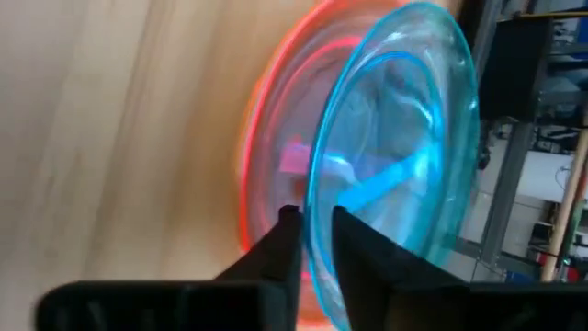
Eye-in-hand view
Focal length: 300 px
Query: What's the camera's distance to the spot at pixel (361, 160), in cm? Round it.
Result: 14 centimetres.
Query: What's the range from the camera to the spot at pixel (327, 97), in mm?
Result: 128 millimetres.
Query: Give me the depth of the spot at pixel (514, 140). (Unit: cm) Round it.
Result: 207 centimetres.
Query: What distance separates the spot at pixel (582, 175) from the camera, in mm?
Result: 1977 millimetres.
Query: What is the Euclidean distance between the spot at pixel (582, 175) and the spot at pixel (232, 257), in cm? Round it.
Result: 270 centimetres.
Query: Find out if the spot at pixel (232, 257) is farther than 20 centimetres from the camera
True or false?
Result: False.
